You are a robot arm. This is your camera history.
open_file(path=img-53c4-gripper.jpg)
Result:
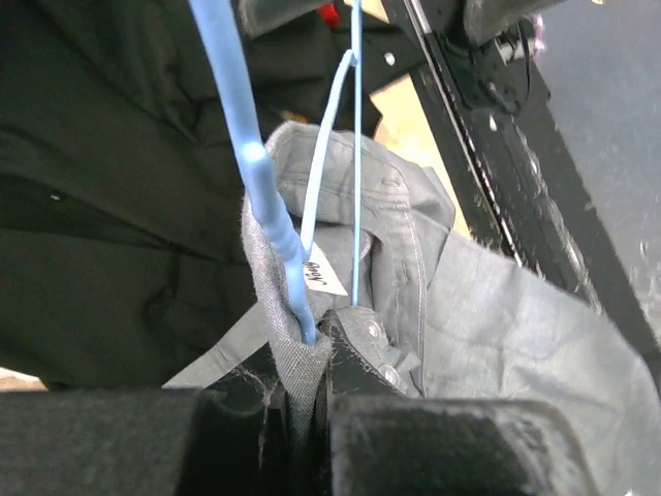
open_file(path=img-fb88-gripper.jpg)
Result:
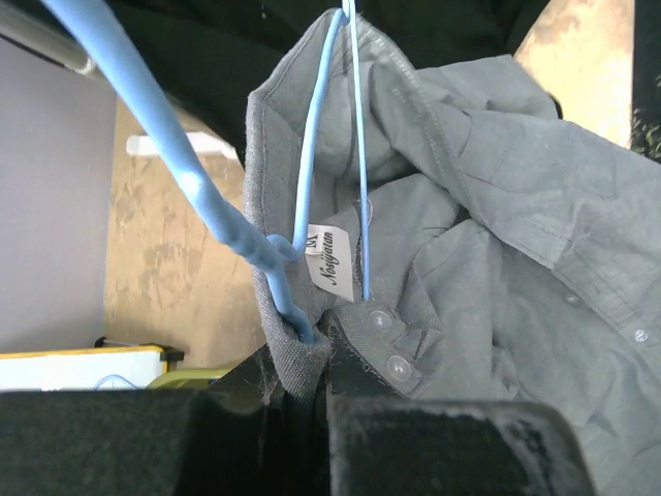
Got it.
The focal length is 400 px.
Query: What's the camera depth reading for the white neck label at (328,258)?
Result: 0.148 m.
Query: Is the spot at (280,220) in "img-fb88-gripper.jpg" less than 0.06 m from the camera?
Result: No.
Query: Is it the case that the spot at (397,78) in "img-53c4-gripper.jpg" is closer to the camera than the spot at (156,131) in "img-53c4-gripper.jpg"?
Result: No.
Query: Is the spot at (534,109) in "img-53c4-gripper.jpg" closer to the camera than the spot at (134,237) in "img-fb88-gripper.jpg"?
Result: Yes.
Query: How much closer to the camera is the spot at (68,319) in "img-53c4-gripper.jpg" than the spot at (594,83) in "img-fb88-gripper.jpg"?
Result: 0.119 m.
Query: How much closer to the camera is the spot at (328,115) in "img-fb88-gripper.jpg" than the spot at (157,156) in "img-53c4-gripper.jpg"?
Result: 0.137 m.
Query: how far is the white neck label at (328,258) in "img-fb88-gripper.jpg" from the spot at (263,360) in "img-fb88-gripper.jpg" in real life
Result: 0.060 m.
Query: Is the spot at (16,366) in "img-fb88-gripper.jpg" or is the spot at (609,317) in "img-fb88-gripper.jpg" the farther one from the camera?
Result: The spot at (16,366) in "img-fb88-gripper.jpg".
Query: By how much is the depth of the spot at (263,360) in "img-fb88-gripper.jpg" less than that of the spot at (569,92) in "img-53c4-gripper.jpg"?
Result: 0.412 m.
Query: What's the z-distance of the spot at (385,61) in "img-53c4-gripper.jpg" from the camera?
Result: 0.511 m.
